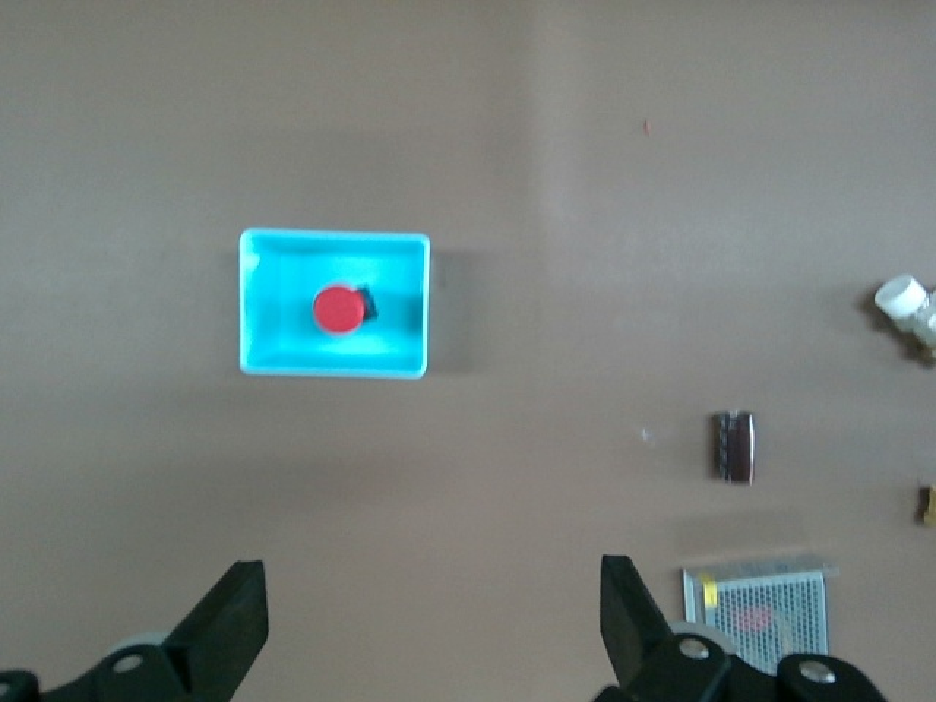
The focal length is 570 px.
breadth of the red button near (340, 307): 3.8 cm
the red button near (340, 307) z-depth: 42.4 cm
